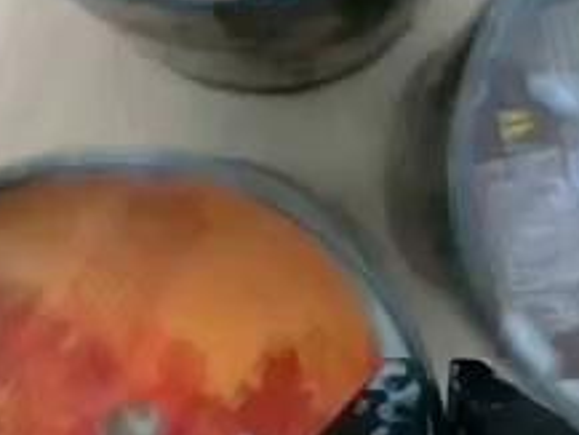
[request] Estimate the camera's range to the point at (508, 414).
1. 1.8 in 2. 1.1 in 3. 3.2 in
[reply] 3.
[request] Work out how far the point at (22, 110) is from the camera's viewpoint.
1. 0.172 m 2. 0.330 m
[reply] 2.
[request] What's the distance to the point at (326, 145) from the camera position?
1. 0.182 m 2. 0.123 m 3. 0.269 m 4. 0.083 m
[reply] 1.
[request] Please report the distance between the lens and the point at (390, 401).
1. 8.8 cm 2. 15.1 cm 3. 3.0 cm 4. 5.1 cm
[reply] 1.
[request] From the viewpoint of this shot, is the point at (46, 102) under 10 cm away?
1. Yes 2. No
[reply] 2.
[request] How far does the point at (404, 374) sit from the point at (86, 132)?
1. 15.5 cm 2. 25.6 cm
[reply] 2.
